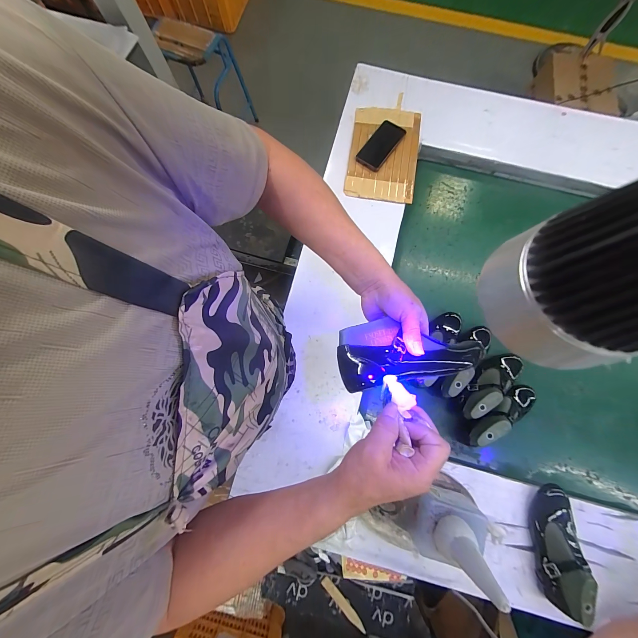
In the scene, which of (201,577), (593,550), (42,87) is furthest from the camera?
(593,550)

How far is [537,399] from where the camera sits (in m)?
0.719

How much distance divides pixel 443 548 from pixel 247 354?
51.6 cm

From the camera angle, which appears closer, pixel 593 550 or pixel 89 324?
pixel 89 324

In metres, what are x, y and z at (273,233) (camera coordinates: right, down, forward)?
(-0.213, -0.402, 1.264)

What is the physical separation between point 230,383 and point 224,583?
0.713 ft

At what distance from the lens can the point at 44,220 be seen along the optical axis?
0.139 m

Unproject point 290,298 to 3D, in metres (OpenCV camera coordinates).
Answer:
(-0.077, -0.054, 0.721)

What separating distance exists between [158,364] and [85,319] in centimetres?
5.4

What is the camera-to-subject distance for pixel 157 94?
0.713 feet

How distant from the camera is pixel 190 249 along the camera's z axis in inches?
9.00

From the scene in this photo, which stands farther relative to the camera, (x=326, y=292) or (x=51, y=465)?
(x=326, y=292)

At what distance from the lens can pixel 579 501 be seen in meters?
0.637

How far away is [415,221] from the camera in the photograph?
832 mm

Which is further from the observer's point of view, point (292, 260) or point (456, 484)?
point (292, 260)

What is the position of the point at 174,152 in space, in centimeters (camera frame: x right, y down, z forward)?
(-11.7, -13.4, 21.6)

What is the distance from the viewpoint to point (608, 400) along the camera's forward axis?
0.724m

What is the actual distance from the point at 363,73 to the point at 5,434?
3.850 feet

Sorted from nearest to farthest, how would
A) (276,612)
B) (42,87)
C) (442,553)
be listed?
(42,87) → (442,553) → (276,612)

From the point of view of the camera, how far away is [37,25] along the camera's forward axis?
0.466ft

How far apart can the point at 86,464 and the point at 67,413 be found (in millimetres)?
38

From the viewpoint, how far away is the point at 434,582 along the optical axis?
592 mm

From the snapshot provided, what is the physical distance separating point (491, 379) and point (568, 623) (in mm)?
510
